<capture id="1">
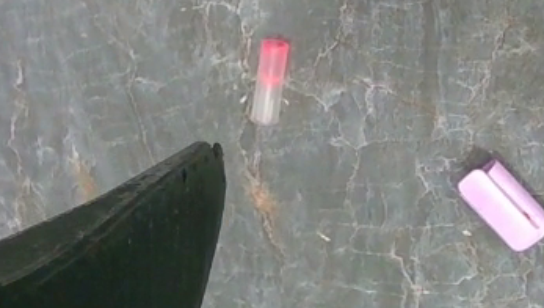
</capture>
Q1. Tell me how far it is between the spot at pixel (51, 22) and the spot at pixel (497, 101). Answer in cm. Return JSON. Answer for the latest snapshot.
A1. {"value_cm": 22}

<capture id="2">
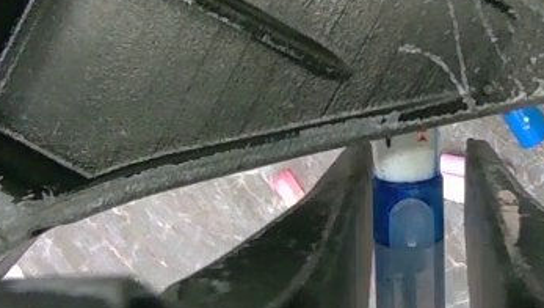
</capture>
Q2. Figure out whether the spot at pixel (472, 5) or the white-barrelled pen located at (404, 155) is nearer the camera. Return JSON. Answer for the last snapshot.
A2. {"value": "spot at pixel (472, 5)"}

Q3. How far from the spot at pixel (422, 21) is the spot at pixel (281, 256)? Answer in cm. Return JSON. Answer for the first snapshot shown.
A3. {"value_cm": 14}

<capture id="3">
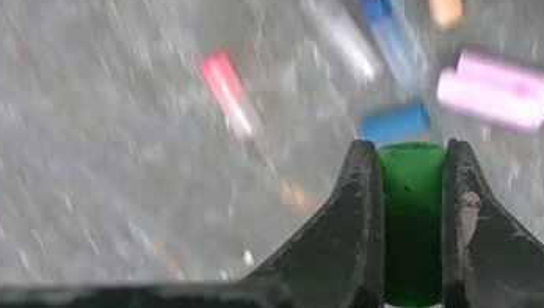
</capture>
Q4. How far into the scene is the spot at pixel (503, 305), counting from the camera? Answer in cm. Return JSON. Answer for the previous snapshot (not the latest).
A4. {"value_cm": 8}

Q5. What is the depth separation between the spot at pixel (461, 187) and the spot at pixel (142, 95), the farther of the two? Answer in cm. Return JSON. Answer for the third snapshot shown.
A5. {"value_cm": 24}

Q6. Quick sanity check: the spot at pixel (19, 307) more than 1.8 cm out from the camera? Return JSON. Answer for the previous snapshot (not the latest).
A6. {"value": true}

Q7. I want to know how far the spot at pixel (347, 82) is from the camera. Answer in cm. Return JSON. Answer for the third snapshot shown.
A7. {"value_cm": 30}

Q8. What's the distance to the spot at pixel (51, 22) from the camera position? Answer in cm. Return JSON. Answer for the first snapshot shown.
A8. {"value_cm": 36}

